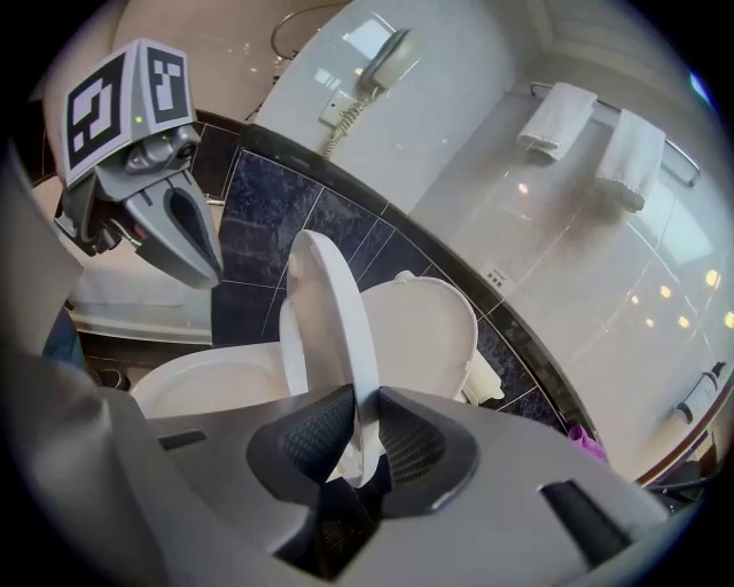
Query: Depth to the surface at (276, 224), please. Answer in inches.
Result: 17.8 inches
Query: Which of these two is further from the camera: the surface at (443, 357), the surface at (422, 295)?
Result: The surface at (422, 295)
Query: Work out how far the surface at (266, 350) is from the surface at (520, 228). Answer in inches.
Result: 31.4 inches
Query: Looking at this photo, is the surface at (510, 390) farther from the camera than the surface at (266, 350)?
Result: No
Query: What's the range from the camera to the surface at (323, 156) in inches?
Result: 13.1 inches
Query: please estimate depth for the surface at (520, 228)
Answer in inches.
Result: 14.2 inches
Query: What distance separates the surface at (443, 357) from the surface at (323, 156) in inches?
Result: 20.1 inches
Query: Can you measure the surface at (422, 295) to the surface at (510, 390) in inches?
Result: 14.0 inches
